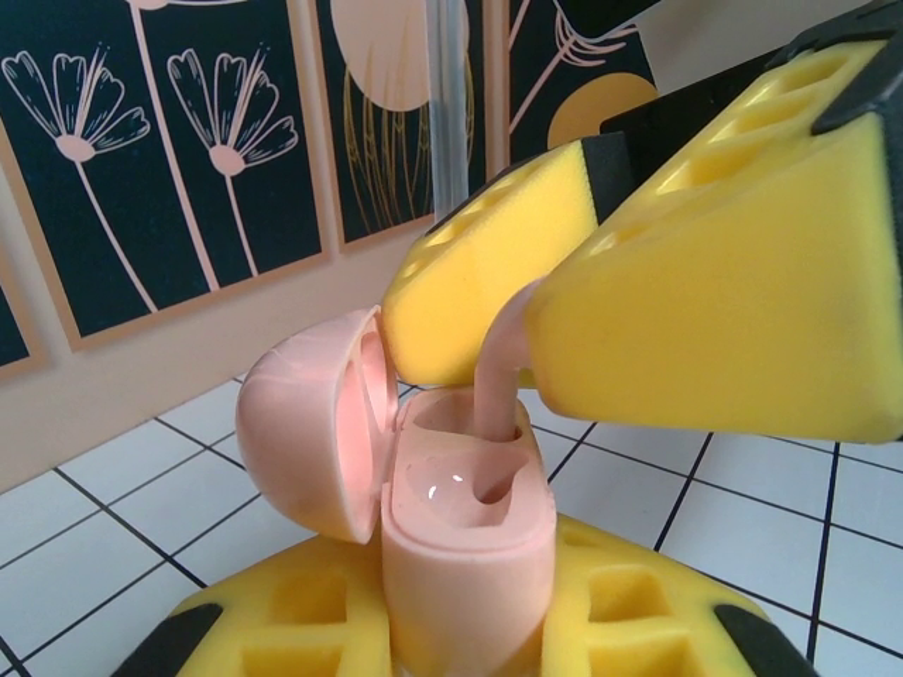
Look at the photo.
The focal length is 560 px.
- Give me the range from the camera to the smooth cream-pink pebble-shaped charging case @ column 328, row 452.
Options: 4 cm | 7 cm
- 7 cm
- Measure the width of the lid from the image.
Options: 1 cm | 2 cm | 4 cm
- 2 cm
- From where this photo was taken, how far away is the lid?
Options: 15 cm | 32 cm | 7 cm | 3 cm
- 7 cm
